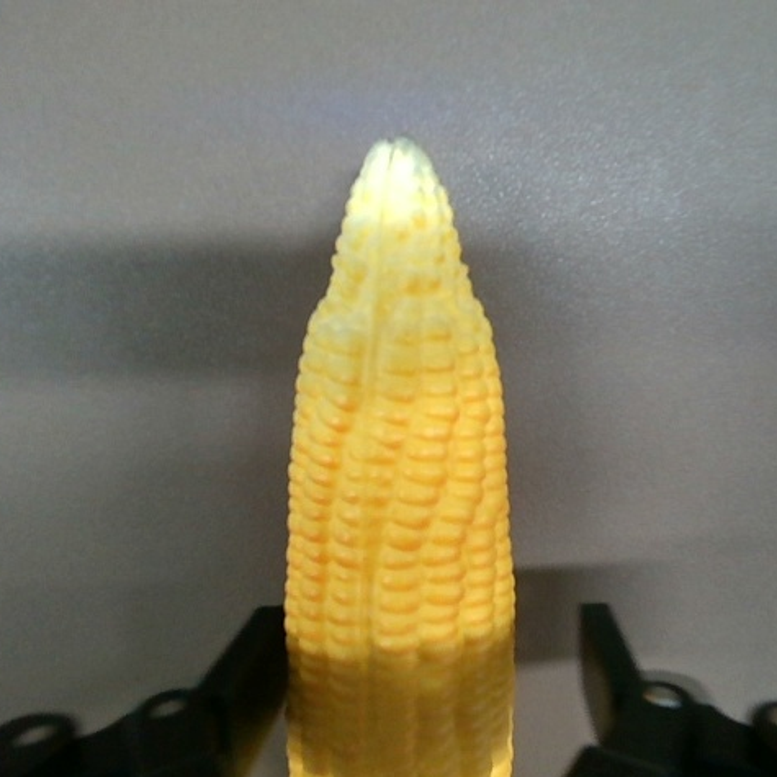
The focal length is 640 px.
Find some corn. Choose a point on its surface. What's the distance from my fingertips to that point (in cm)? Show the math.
Where the fingertips would meet: pixel (435, 625), depth ~ 16.4 cm
Corn: pixel (399, 491), depth ~ 11.9 cm
Forward = object depth - fingertip depth = 11.9 - 16.4 = -4.5 cm
Right of the fingertips ~ -0.4 cm
Down from the fingertips ~ -4.2 cm
Total distance = sqrt(forward**2 + right**2 + down**2) = sqrt((-4.5)**2 + (-0.4)**2 + (-4.2)**2) = 6.2 cm
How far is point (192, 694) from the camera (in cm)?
11.4
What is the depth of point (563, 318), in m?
0.143
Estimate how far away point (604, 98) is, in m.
0.133
